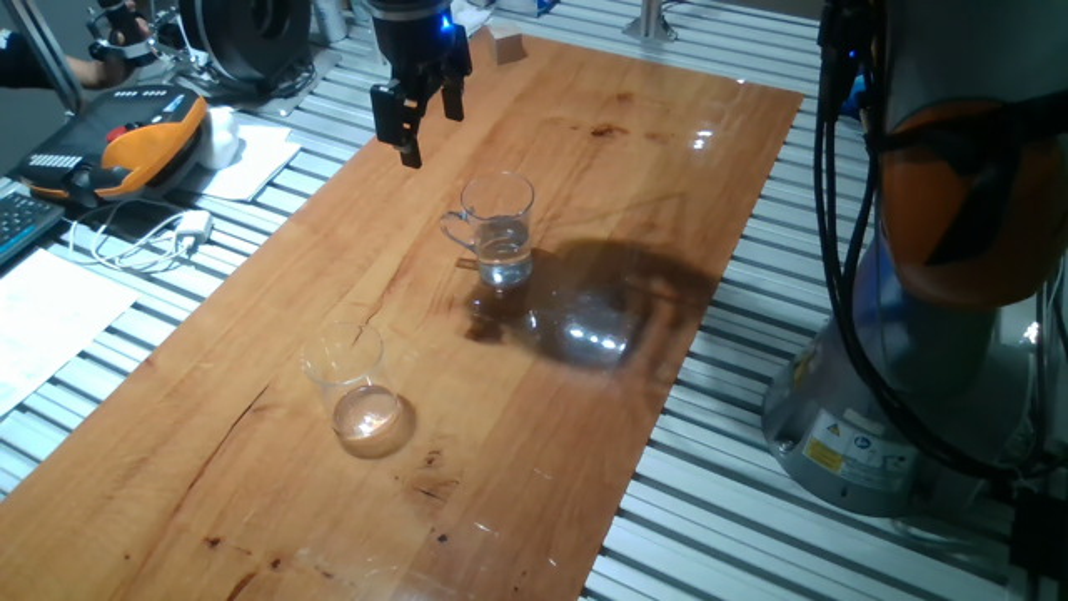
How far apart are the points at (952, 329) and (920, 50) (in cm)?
19.0
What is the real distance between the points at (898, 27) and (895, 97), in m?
0.04
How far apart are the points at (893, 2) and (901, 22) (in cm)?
1.3
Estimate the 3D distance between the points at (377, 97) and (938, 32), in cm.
47.7
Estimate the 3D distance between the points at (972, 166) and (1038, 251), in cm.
6.8
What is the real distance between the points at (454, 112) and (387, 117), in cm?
13.1
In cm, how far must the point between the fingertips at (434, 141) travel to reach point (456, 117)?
4.3
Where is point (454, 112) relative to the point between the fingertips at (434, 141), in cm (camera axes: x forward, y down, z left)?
1.7, -3.5, -2.0
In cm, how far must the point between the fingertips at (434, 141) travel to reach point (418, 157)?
5.0
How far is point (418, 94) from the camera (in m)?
0.76
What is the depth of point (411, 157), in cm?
79.3
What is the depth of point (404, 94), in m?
0.77
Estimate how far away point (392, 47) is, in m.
0.72
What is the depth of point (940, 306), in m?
0.52
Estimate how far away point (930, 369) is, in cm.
64.5
